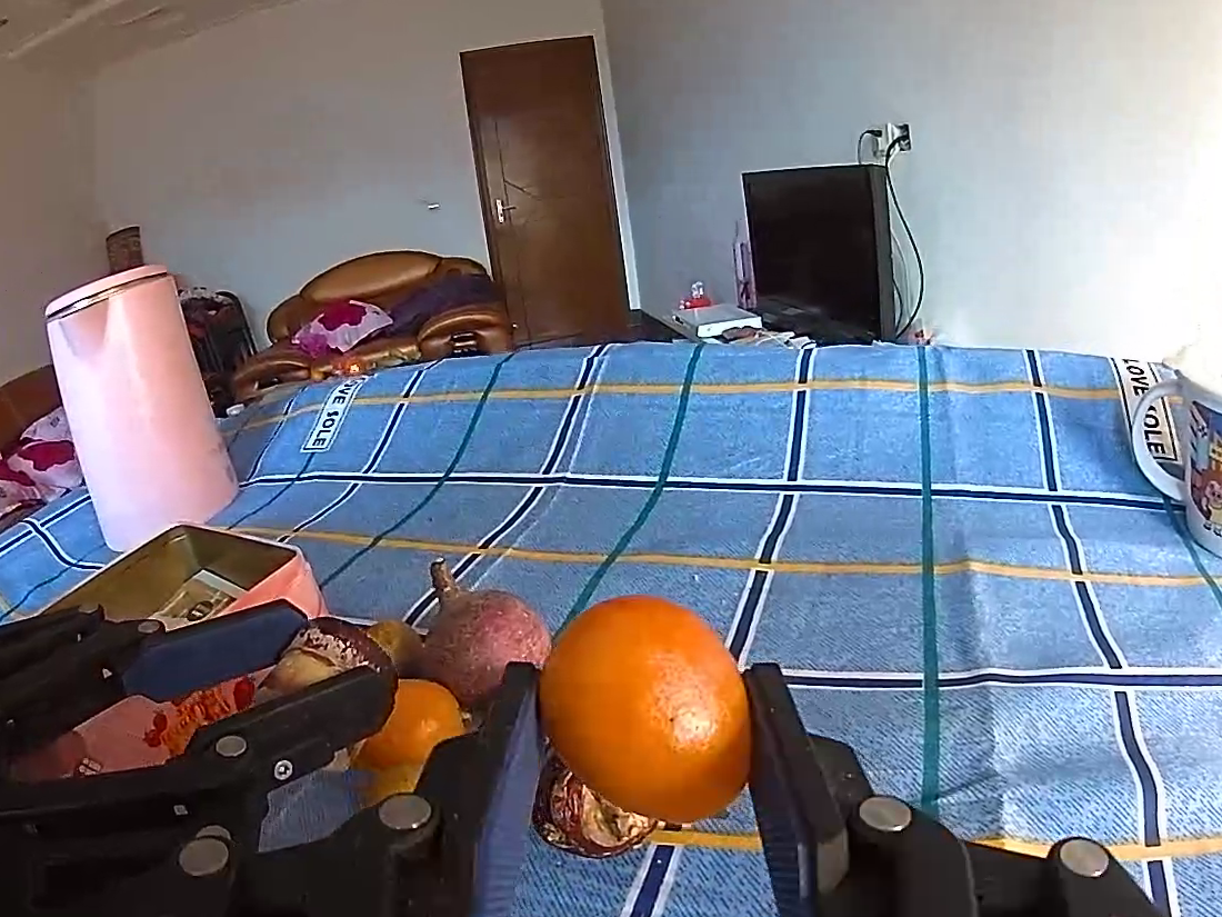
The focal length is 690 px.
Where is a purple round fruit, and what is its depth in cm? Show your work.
Position in the image: (482, 630)
Endpoints: (450, 690), (498, 590)
Size in pixels = sqrt((498 - 450)**2 + (690 - 590)**2) = 111 px
Real size ~ 4.1 cm
Distance = focal length * real size / size in pixels = 690 * 4.1 / 111 = 25.5 cm
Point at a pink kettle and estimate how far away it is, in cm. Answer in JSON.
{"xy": [136, 408], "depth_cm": 42.2}
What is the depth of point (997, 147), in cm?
116.6
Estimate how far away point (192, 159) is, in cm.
330.1
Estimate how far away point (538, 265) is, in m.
4.328
